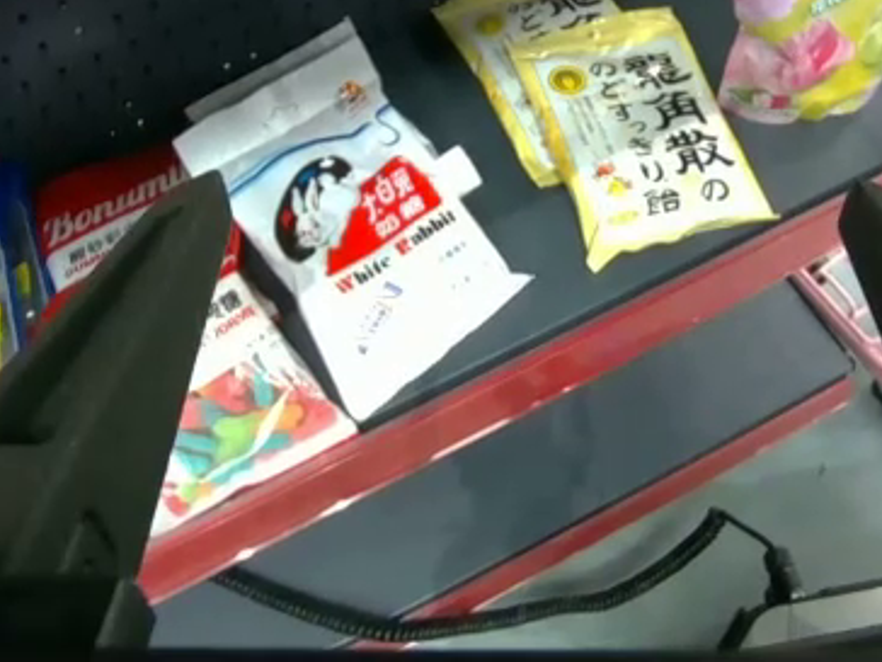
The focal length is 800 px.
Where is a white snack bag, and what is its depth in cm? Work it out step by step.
Location: (371, 241)
Opposite edges: (257, 90), (443, 353)
Size in the image = sqrt((443 - 257)**2 + (353 - 90)**2) = 322 px
Physical size ~ 20.8 cm
Distance from the camera = focal length * physical size / size in the image = 800 * 20.8 / 322 = 51.7 cm
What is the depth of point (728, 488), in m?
0.938
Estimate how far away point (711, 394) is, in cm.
89.5
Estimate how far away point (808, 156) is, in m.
0.565
